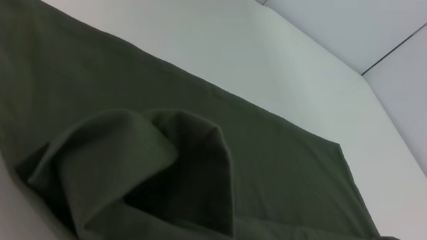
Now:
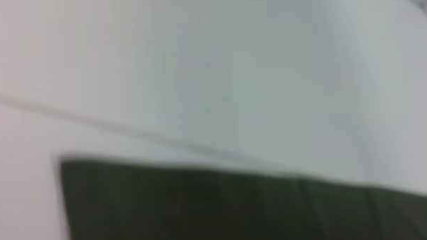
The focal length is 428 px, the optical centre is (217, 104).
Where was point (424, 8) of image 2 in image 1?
[365, 76]
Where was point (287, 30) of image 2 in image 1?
[241, 74]
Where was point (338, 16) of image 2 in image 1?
[289, 70]
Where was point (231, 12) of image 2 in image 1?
[186, 49]
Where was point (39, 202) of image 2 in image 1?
out of view
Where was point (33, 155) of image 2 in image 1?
out of view
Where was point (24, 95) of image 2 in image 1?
out of view
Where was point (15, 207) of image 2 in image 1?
out of view
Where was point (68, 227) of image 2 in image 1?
out of view
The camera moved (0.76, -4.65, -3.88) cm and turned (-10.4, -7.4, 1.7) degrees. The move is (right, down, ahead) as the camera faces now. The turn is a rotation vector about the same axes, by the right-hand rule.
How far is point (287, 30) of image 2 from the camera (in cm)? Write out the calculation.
Match in image 1: (241, 74)
Lens distortion: small
Corrected for the turn = (241, 74) rotated by (10.4, 7.4, -1.7) degrees = (297, -9)
Shift in y = -9 - 30 = -39 px
Pixels from centre = -9 - 104 = -113 px
Depth = (focal length · move down - pixels from centre · move ahead) / shift = (428 · (-4.65) - (-113) · (-3.88)) / (-39) = (-1990.2 - 438.44) / (-39) = -2428.64 / (-39) = 62.3 cm
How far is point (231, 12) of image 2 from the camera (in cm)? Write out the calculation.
Match in image 1: (186, 49)
Lens distortion: small
Corrected for the turn = (186, 49) rotated by (10.4, 7.4, -1.7) degrees = (238, -33)
Shift in y = -33 - 12 = -45 px
Pixels from centre = -33 - 104 = -137 px
Depth = (focal length · move down - pixels from centre · move ahead) / shift = (428 · (-4.65) - (-137) · (-3.88)) / (-45) = (-1990.2 - 531.56) / (-45) = -2521.76 / (-45) = 56.0 cm
